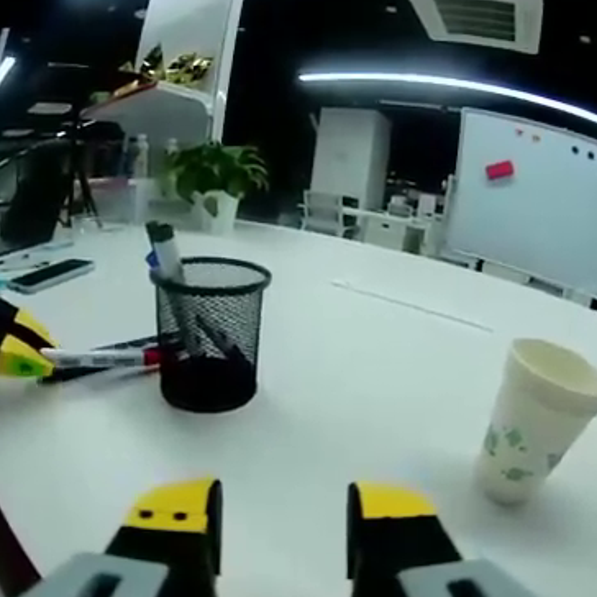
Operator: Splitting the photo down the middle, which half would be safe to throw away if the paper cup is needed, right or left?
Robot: left
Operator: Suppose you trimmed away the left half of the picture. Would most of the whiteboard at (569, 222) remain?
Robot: yes
